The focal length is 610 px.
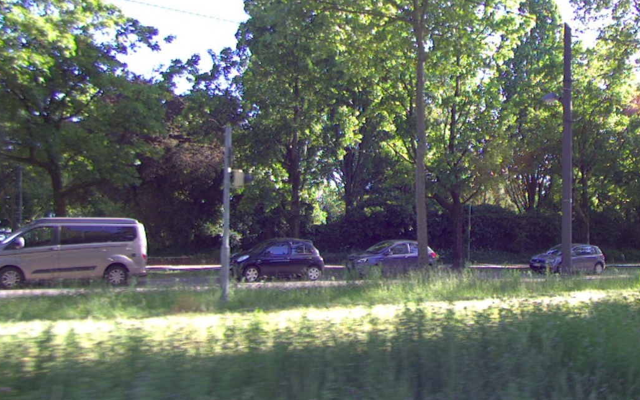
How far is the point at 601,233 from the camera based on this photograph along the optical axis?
45832 millimetres

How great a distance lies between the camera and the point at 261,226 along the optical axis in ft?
110

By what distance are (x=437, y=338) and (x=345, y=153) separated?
112 ft

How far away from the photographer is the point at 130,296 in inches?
464

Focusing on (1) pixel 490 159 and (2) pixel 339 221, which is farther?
(2) pixel 339 221

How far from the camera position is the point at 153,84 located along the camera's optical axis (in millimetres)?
23540

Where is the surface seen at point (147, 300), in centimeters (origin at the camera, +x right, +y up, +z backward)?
(-316, -180, -1157)

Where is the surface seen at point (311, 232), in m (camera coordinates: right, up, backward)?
(-0.39, -1.80, -34.93)

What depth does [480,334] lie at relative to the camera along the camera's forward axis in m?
5.19

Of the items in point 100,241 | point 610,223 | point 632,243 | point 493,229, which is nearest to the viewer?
point 100,241

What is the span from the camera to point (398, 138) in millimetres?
33128

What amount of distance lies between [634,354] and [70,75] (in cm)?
2131

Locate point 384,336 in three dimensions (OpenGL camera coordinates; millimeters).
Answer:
(553, -1113, -5103)

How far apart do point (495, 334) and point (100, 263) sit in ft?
56.3

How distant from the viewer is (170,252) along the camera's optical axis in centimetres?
3206

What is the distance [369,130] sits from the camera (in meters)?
36.7

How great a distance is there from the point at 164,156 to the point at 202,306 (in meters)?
22.9

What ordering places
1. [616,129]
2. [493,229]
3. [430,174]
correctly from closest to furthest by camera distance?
1. [430,174]
2. [616,129]
3. [493,229]

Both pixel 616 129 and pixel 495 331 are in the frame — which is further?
pixel 616 129

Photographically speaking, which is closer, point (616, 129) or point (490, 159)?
point (490, 159)

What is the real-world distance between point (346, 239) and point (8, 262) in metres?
20.2

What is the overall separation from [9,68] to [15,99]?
1884 mm

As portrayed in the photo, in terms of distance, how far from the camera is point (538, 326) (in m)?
5.20
